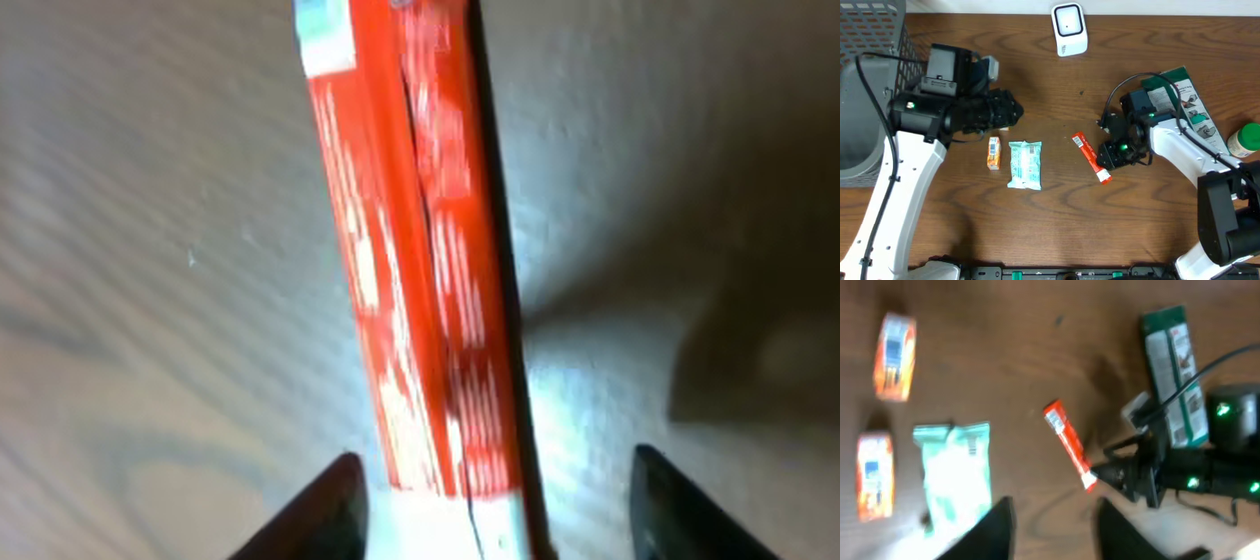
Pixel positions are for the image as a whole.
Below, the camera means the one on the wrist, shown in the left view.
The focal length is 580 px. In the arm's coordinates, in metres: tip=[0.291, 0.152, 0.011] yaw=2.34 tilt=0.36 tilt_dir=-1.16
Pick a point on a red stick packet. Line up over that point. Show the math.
Red stick packet: pixel (421, 236)
Spot straight below the gripper: (511, 452)
Offset right in the image ≈ -0.015 m
Offset up in the image ≈ 0.041 m
Image right, in the arm's axes = (cos(yaw), sin(yaw)) = (cos(2.34), sin(2.34)) = (-0.696, 0.718)
Image up, in the arm's axes = (-sin(yaw), cos(yaw)) = (-0.718, -0.696)
Move = offset right × image right + offset up × image up = -0.015 × (-0.696, 0.718) + 0.041 × (-0.718, -0.696) = (-0.019, -0.039) m
New position = tip + move = (0.291, 0.152) + (-0.019, -0.039) = (0.272, 0.113) m
Length of the move = √((-0.019)² + (-0.039)²) = 0.043 m
Lined up already (within 0.02 m)? 0.043 ≥ 0.02, so no
